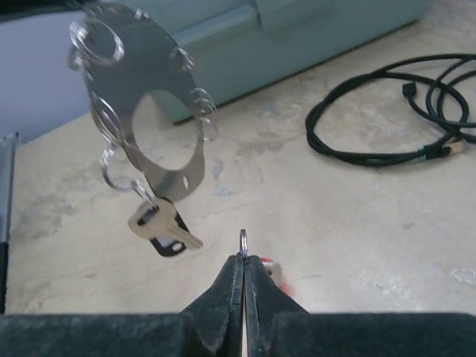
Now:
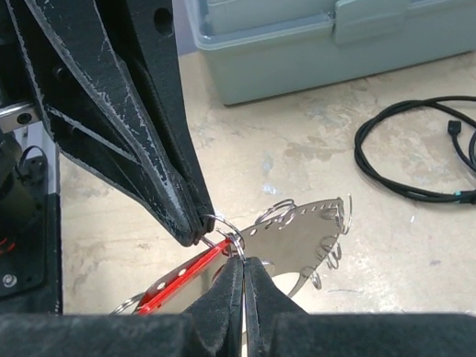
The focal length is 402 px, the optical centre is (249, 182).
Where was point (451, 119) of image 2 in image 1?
[405, 83]
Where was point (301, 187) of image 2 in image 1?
[253, 181]
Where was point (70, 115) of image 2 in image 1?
moved
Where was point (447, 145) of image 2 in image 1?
[405, 108]
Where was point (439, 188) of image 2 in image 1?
[401, 148]
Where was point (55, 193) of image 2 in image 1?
[4, 242]
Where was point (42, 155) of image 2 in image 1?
out of view
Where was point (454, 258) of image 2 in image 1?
[429, 216]
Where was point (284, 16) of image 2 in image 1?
[205, 15]
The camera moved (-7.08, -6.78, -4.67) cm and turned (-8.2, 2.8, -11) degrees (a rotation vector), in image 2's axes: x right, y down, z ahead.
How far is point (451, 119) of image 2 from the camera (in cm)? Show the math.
Same point in image 1: (405, 83)
Lens distortion: small
With the camera's turn undone = (405, 83) rotated by (8.2, -2.8, 11) degrees = (411, 53)
Parallax in y = 53 - 119 = -66 px
Pixels from centre = 53 - 182 = -129 px
Depth = (focal length × move down - pixels from centre × move ahead) / parallax = (402 × (-6.78) - (-129) × (-4.67)) / (-66) = (-2725.56 - 602.43) / (-66) = -3327.99 / (-66) = 50.4 cm
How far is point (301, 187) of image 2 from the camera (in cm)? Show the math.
Same point in image 1: (253, 181)
Lens distortion: small
With the camera's turn undone = (253, 181) rotated by (8.2, -2.8, 11) degrees = (239, 122)
Parallax in y = 122 - 187 = -65 px
Pixels from centre = 122 - 182 = -60 px
Depth = (focal length × move down - pixels from centre × move ahead) / parallax = (402 × (-6.78) - (-60) × (-4.67)) / (-65) = (-2725.56 - 280.2) / (-65) = -3005.76 / (-65) = 46.2 cm
